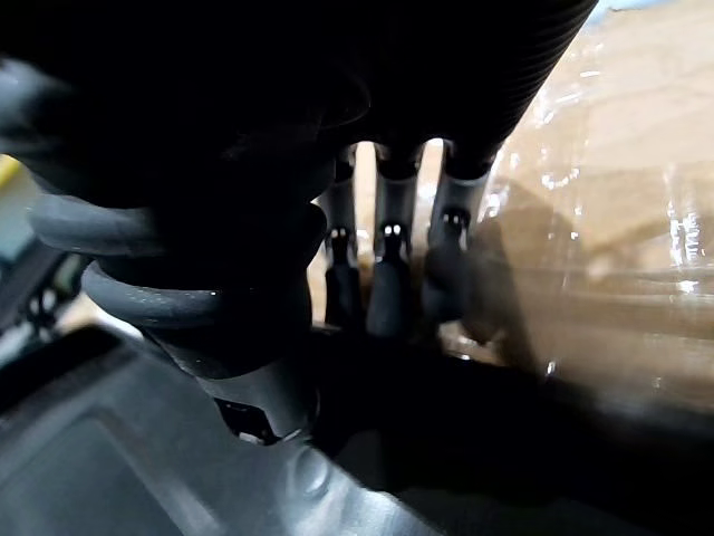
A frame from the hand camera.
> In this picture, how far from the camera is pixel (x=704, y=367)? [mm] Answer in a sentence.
Pixel (x=704, y=367) has a depth from the camera of 85 mm.
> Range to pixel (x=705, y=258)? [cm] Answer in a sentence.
From the viewpoint of this photo, pixel (x=705, y=258) is 10.1 cm away.
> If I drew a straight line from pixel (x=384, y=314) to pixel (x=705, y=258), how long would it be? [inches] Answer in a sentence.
The 3D distance between pixel (x=384, y=314) and pixel (x=705, y=258) comes to 4.0 in.
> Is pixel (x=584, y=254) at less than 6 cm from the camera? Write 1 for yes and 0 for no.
0
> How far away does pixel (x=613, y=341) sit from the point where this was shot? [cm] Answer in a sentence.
The range from the camera to pixel (x=613, y=341) is 10.2 cm.
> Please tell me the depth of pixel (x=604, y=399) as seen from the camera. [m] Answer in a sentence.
Seen from the camera, pixel (x=604, y=399) lies at a depth of 0.095 m.
